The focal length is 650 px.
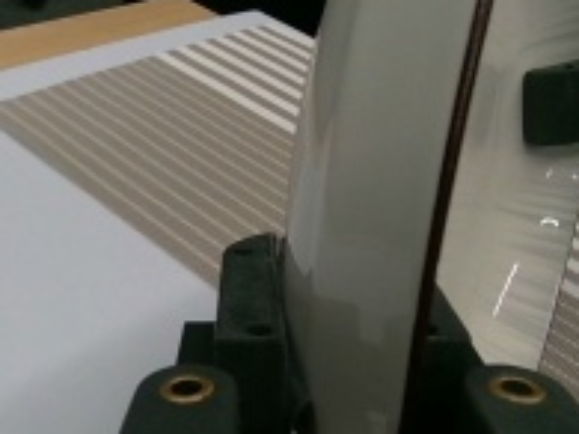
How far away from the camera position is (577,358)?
12.84 inches

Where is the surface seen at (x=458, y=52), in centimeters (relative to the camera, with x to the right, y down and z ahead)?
(1.6, -1.6, 6.4)

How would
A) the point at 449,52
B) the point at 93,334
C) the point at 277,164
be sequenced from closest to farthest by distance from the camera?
the point at 449,52 → the point at 93,334 → the point at 277,164

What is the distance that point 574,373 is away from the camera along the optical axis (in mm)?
317

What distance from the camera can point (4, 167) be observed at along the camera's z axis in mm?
357

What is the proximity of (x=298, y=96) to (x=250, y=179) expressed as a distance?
12.1 centimetres

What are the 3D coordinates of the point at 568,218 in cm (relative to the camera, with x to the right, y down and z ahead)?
(9.4, 0.1, 22.4)

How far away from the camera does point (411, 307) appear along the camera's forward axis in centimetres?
6.6

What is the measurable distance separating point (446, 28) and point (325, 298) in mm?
30

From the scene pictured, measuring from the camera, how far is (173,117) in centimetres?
43.2

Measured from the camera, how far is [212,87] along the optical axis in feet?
1.56

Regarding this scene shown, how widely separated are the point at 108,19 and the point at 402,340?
0.58 m

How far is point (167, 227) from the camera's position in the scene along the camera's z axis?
1.128ft

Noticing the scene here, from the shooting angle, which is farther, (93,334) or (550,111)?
(93,334)

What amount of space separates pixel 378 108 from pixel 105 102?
393mm

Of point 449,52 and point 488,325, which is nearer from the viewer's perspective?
point 449,52

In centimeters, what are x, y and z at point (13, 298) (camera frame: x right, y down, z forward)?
(-12.6, 3.7, 28.4)

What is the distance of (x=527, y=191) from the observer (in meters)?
0.22

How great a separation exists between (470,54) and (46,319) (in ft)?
0.84

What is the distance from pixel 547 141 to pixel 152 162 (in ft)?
0.81

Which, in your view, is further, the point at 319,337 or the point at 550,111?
the point at 550,111

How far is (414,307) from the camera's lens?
6.6cm

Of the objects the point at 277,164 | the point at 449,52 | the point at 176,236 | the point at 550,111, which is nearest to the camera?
the point at 449,52
